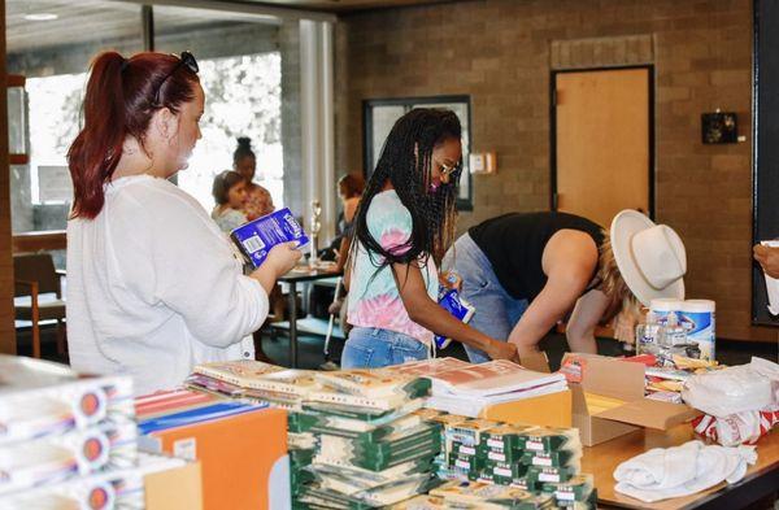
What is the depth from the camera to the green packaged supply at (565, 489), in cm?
176.0
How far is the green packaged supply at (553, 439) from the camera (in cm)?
177.9
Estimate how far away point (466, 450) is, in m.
1.830
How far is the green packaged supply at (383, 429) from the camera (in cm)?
168.3
